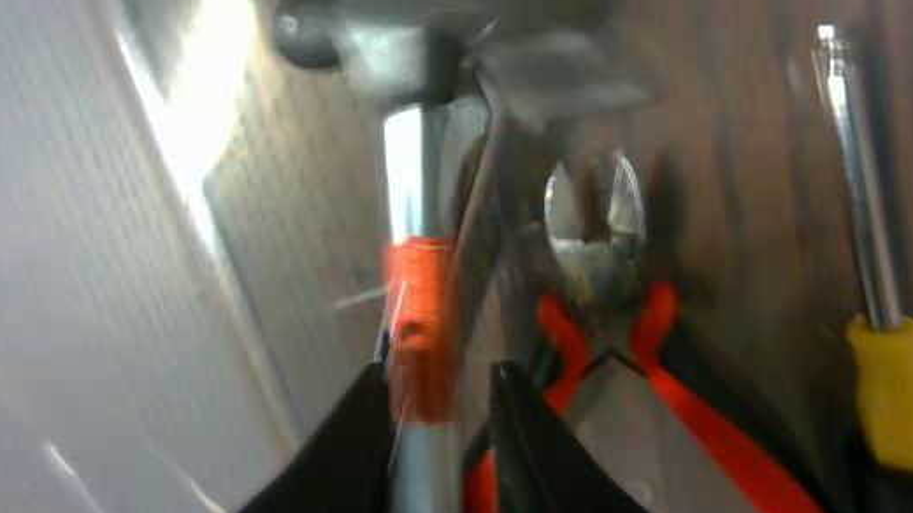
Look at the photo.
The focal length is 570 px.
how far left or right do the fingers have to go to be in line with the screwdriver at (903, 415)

77 mm to the right

